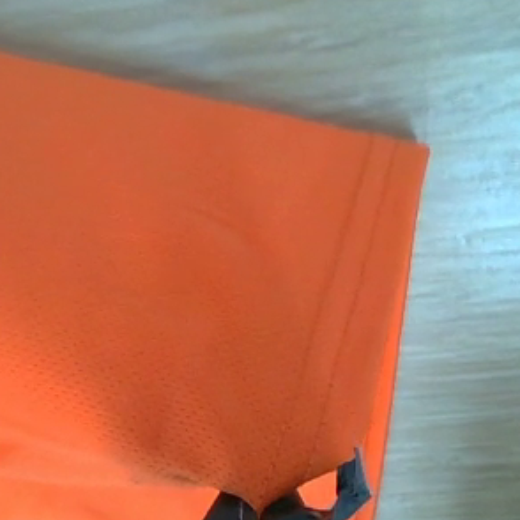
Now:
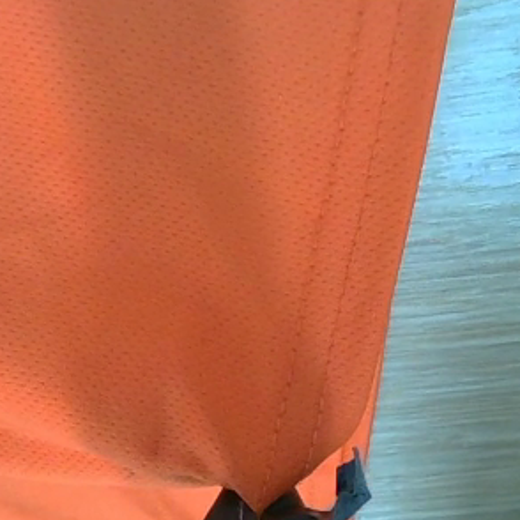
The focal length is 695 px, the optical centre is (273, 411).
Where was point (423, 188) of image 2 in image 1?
[420, 251]
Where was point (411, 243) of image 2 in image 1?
[413, 294]
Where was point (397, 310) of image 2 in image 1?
[403, 346]
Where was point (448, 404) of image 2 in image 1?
[446, 429]
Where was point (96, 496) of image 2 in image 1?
[157, 502]
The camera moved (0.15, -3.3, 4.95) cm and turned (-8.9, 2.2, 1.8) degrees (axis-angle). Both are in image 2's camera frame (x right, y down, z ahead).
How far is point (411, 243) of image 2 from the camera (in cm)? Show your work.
Same point in image 1: (413, 294)
Lens distortion: small
Without the rotation = (413, 294) rotated by (8.9, -2.2, -1.8) degrees = (385, 176)
Shift in y = 176 - 243 = -67 px
Pixels from centre = 176 - 411 = -235 px
Depth = (focal length * move down - pixels from centre * move ahead) / shift = (695 * (-3.3) - (-235) * 4.95) / (-67) = (-2293.5 - (-1163.25)) / (-67) = -1130.25 / (-67) = 16.9 cm
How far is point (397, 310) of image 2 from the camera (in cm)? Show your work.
Same point in image 1: (403, 346)
Lens distortion: small
Without the rotation = (403, 346) rotated by (8.9, -2.2, -1.8) degrees = (375, 232)
Shift in y = 232 - 310 = -78 px
Pixels from centre = 232 - 411 = -179 px
Depth = (focal length * move down - pixels from centre * move ahead) / shift = (695 * (-3.3) - (-179) * 4.95) / (-78) = (-2293.5 - (-886.05)) / (-78) = -1407.45 / (-78) = 18.0 cm
